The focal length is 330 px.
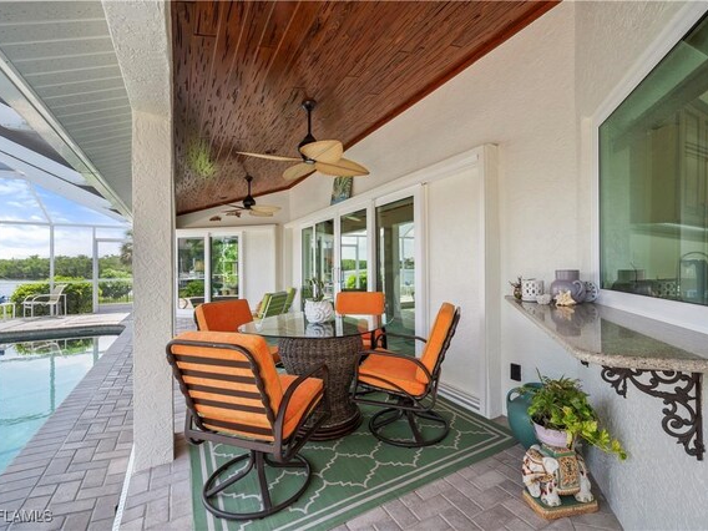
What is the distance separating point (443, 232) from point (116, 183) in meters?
4.95

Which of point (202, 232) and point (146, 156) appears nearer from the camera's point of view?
point (146, 156)

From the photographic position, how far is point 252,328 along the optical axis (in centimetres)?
281

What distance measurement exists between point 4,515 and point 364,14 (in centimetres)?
366

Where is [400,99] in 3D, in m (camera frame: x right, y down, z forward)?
(0.54, -1.90, 3.73)

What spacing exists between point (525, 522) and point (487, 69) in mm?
3305

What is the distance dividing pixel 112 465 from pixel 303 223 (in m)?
5.57

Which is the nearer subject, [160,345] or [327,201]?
[160,345]

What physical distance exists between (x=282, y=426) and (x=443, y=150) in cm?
290

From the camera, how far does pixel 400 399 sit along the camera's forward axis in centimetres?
259

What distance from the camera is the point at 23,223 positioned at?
10201mm

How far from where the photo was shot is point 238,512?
179 centimetres

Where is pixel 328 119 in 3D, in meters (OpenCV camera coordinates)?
(-0.30, -1.80, 4.06)

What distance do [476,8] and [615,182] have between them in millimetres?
1564

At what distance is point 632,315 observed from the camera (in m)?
1.54

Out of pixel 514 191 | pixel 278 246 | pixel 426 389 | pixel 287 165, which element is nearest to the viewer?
pixel 426 389

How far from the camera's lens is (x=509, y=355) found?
9.14 feet

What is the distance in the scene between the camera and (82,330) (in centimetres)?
781

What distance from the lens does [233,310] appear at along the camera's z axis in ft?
10.8

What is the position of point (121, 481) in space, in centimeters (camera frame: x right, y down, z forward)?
(-146, 136, 214)

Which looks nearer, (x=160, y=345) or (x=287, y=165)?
(x=160, y=345)

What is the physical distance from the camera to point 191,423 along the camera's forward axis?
1.88m

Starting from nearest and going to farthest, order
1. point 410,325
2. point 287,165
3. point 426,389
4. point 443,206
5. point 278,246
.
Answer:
point 426,389 → point 443,206 → point 410,325 → point 287,165 → point 278,246
